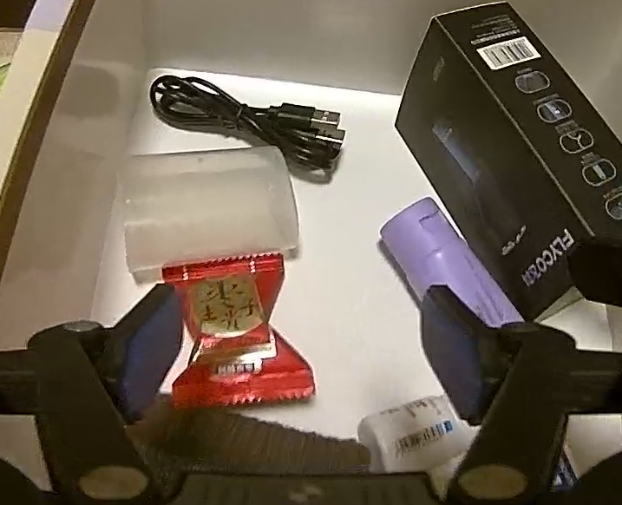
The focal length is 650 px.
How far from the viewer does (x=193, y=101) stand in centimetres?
29.9

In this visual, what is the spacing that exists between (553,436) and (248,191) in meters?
0.218

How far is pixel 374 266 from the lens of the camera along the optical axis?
0.966 feet

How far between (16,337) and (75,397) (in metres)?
0.103

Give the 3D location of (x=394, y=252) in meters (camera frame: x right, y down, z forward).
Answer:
(0.037, 0.001, 0.284)

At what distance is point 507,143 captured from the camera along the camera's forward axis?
248 millimetres

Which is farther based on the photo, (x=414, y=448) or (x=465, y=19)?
(x=465, y=19)

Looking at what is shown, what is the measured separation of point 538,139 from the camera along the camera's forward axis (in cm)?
23.8

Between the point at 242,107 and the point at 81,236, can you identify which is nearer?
the point at 81,236

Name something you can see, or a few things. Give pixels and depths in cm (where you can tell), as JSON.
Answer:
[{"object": "purple tube", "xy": [448, 259], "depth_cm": 27.4}, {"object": "black cable", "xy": [252, 120]}, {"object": "clear plastic case", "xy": [209, 211]}, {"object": "black carton", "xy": [530, 154], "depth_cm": 23.8}, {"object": "small white bottle", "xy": [409, 436], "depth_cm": 23.4}, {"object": "open brown box", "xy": [44, 111], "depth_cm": 17.7}]

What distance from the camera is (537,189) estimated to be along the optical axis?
9.52 inches

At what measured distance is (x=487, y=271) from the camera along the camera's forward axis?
0.965 feet

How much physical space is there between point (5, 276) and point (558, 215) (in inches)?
7.59

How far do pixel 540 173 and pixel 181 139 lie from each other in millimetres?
170

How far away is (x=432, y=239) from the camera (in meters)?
0.275

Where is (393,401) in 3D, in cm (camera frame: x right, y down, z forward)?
(3.4, 6.4, 26.8)

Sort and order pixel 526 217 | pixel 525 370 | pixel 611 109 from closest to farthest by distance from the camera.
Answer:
pixel 525 370
pixel 526 217
pixel 611 109

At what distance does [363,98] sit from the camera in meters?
0.334
